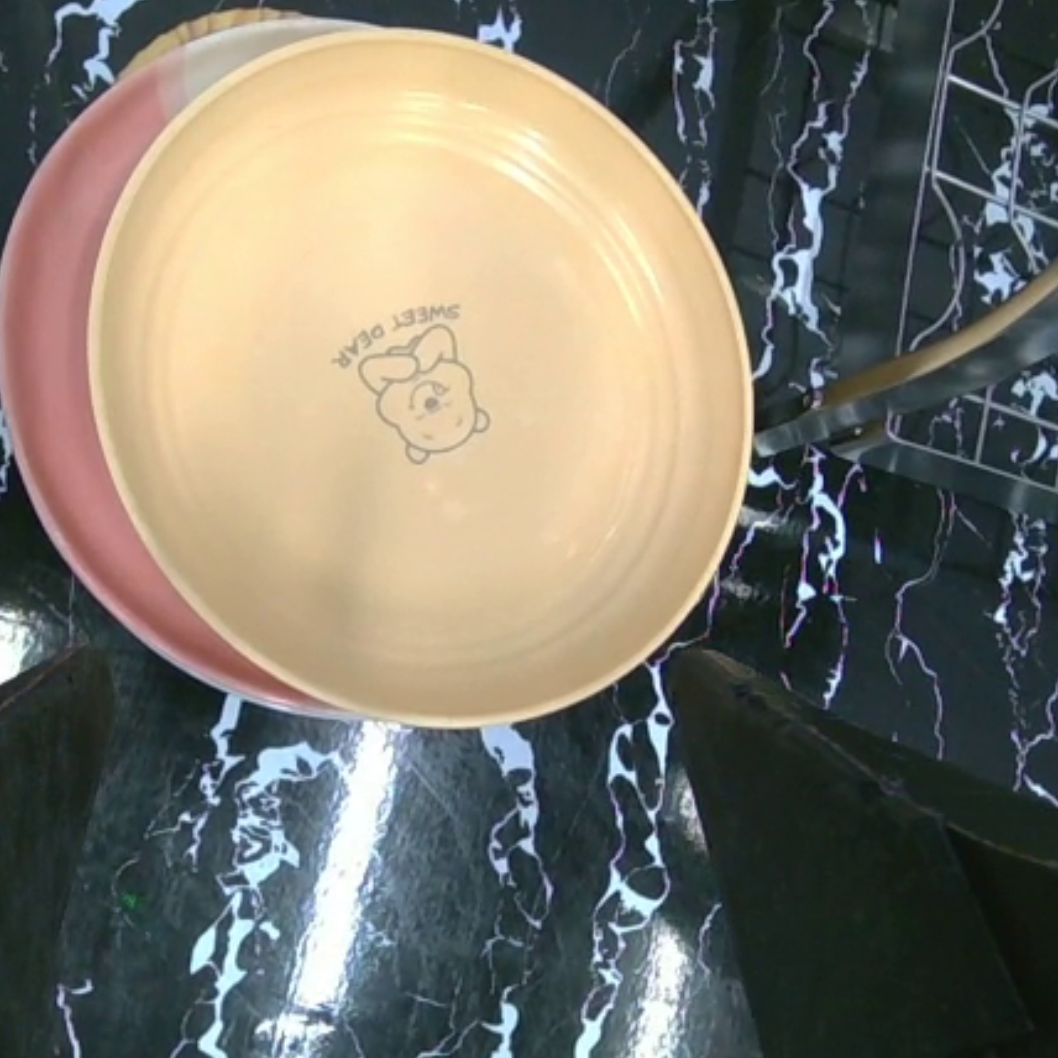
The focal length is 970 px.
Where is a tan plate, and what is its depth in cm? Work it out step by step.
Location: (421, 357)
Edges: (170, 128), (672, 630)
Size in pixels = sqrt((672 - 170)**2 + (630 - 128)**2) = 710 px
True size ~ 19.5 cm
Depth = focal length * true size / size in pixels = 970 * 19.5 / 710 = 26.6 cm
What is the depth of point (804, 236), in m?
0.404
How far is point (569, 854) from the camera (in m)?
0.358
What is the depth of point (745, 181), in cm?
40.0
